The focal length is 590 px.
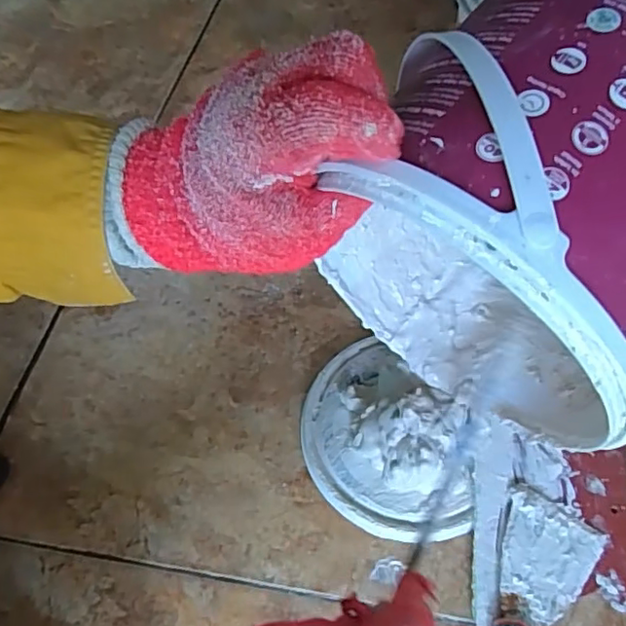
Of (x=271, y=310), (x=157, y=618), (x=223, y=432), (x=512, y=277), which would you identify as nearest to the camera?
(x=512, y=277)

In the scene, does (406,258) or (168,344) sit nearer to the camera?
(406,258)

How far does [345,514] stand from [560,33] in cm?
34.2

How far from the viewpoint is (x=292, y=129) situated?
0.189m

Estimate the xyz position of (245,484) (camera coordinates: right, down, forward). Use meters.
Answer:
(-0.051, 0.133, 0.459)

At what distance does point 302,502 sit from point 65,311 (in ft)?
0.904

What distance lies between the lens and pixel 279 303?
1.814 feet

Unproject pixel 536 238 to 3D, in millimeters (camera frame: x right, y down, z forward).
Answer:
(71, -24, 183)

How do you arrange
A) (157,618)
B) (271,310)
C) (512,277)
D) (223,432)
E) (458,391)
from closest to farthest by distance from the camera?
(512,277) < (458,391) < (157,618) < (223,432) < (271,310)

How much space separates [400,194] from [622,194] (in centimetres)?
7.5

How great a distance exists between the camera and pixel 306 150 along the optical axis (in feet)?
0.629

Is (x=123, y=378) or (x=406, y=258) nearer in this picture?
(x=406, y=258)

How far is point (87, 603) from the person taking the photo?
415 millimetres

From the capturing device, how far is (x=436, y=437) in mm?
415

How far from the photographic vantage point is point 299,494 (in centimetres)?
45.4

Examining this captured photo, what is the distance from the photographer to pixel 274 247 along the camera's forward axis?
9.48 inches

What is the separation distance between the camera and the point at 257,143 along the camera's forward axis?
202mm

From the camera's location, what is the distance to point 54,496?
45.9 centimetres

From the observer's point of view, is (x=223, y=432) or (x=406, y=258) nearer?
(x=406, y=258)

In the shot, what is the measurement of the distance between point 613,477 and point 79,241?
0.409 m

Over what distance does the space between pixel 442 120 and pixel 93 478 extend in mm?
383

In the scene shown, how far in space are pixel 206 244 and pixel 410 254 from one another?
5.87 inches

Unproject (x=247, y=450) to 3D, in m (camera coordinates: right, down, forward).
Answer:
(-0.051, 0.110, 0.474)
